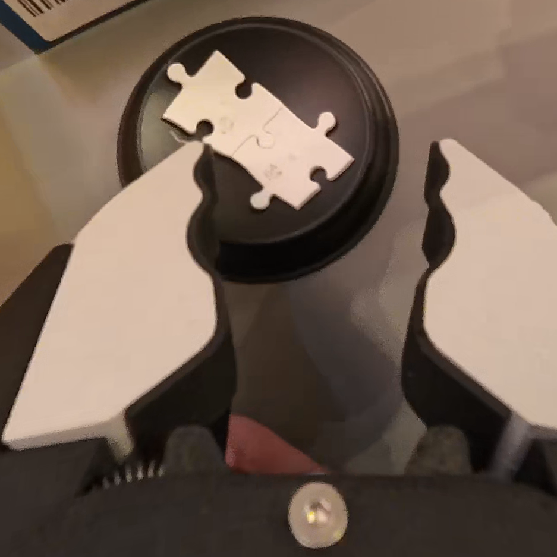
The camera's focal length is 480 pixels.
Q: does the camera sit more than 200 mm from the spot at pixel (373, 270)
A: No
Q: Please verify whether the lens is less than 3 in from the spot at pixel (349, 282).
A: No
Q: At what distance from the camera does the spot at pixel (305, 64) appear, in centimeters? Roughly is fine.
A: Approximately 14 cm
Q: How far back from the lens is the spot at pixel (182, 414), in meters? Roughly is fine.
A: Approximately 0.08 m
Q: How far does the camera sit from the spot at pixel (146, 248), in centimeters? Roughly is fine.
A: Approximately 9 cm
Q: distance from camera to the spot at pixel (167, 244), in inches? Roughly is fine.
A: Approximately 4 in
